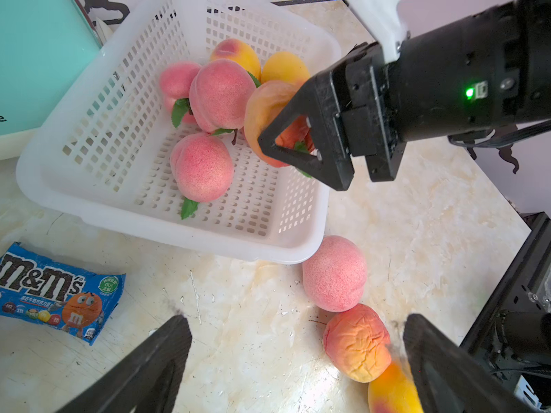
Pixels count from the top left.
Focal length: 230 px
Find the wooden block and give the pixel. No wooden block in view, so I can't say.
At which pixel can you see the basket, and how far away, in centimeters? (x=176, y=234), 20.1 cm
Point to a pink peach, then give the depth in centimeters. (x=334, y=274), 25.0 cm
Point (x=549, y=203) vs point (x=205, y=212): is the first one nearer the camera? No
